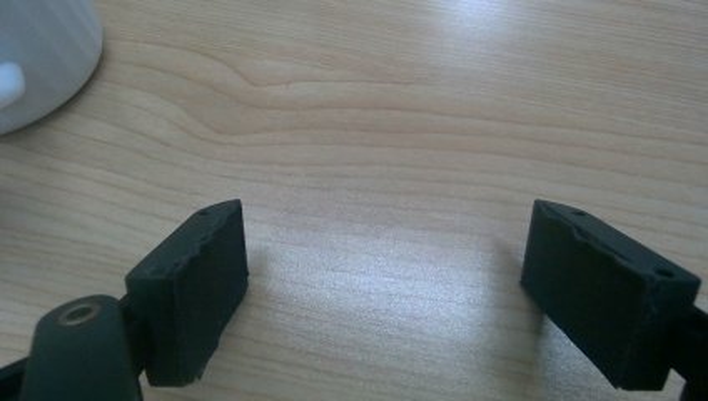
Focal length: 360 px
**In this photo, does the point at (353, 216) lie less than 7 inches from the point the shot was taken from?**
Yes

**Does the point at (177, 34) appear closer to the camera than the point at (124, 214) in this picture?**
No

**how far is the point at (177, 34) from the point at (455, 216) in real life
A rough figure will do.**
The vector from the point at (455, 216) to the point at (177, 34) has a length of 5 inches.

**Please report the distance between the lens and the mug at (42, 59). A rough figure will do.**
In camera coordinates, the mug at (42, 59) has a depth of 5 inches.

